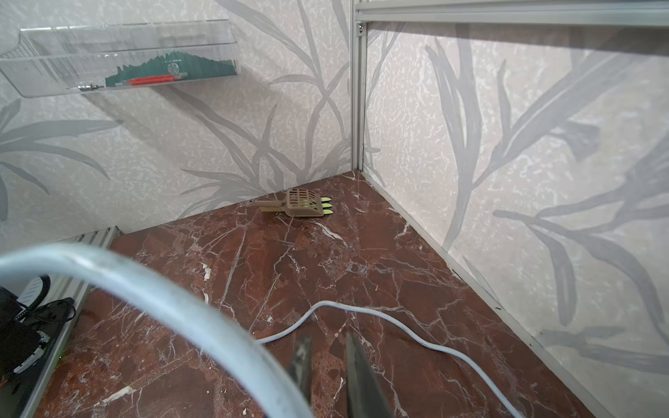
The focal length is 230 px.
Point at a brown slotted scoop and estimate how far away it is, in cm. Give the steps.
Location: (303, 202)
Endpoints: (250, 202), (326, 202)
Size in the image = 326 − 250 = 76 px
Physical size ≈ 20.1 cm
Depth = focal length × physical size / size in the image = 230 × 20.1 / 76 = 60.8 cm
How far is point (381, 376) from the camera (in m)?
0.342
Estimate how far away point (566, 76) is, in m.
0.271
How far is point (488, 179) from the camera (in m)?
0.393
